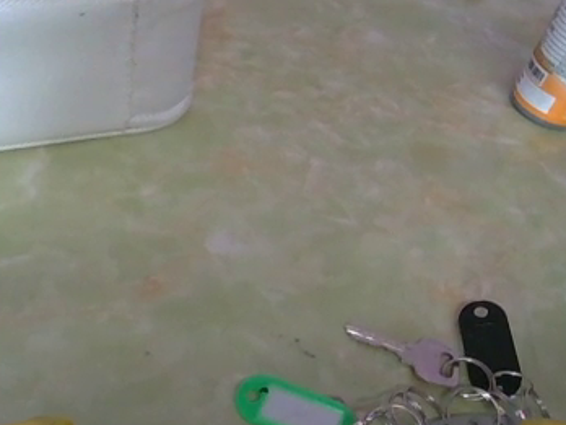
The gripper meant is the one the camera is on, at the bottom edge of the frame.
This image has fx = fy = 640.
**Question:** Before grasping the green-tagged key seen at x=291, y=412, what lateral and vertical alignment move is needed?
**Answer:** Shift it 0.002 metres to the left and 0.118 metres down.

**Question:** How far forward is the black tag seen at x=487, y=339, measured from the fingertips along where the gripper points?
**Answer:** Approx. 0.161 metres.

**Question:** Lateral offset, tool tip to the plain silver key seen at x=410, y=352?
**Answer:** 0.050 metres to the right, approximately.

**Question:** In this picture, how far from the camera is the plain silver key seen at x=410, y=352?
**Answer:** 0.283 metres from the camera.

**Question:** Does the TCP fall short of the green-tagged key seen at x=291, y=412 after 0.055 metres along its heading? Yes or no?
**Answer:** Yes

**Question:** what's the side-to-side gap from the fingers to the black tag seen at x=487, y=339
**Answer:** Maybe 0.088 metres to the right.

